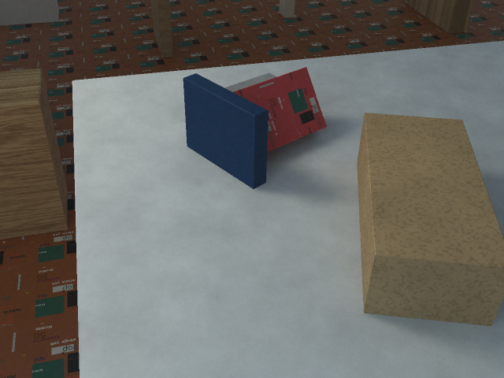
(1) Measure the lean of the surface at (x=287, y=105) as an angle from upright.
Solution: about 34°
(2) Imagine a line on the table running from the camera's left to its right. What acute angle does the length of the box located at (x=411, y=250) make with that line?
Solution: about 83°
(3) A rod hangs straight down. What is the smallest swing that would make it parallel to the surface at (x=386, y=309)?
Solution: about 0°
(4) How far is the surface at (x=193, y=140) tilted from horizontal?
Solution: about 90°
